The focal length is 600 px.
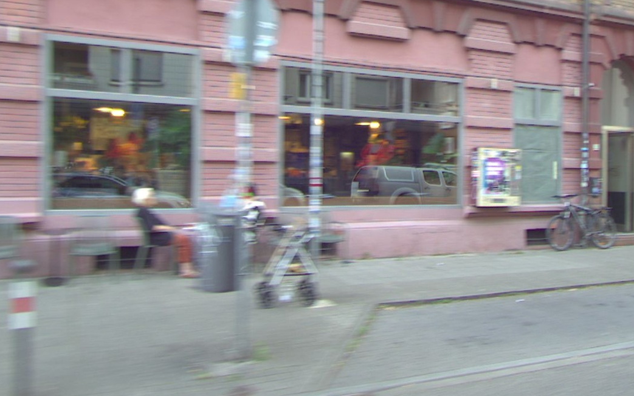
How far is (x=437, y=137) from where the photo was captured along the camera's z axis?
11.0 metres

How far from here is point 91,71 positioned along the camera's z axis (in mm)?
13364

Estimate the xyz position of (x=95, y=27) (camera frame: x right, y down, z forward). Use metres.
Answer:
(-2.97, -2.21, 8.11)

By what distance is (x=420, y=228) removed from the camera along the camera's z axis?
10.4 meters

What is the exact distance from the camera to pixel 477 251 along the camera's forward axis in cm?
1036

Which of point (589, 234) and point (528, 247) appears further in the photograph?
point (589, 234)

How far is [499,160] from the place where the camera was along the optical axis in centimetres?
1071

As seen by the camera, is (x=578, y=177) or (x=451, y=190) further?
(x=578, y=177)

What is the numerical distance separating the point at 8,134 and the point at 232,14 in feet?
14.3

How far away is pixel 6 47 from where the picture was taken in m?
7.71

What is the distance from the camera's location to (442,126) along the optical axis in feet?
36.3

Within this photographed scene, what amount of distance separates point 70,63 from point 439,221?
858cm

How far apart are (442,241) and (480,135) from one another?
80.9 inches

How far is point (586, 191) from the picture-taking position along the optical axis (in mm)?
11787

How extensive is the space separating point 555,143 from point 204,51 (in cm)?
714

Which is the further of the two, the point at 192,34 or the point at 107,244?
the point at 192,34

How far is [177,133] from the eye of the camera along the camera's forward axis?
29.0 ft

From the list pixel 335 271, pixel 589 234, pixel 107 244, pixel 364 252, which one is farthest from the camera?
pixel 589 234

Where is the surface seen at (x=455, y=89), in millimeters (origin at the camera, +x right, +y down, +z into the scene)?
(2534, -1906, 10747)

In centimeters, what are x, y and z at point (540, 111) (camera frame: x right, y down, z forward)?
(441, -164, 1157)

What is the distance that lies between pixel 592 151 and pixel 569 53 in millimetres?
1964

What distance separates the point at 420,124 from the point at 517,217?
3085 millimetres

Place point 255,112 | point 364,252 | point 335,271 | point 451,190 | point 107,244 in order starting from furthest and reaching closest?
point 451,190
point 364,252
point 255,112
point 335,271
point 107,244
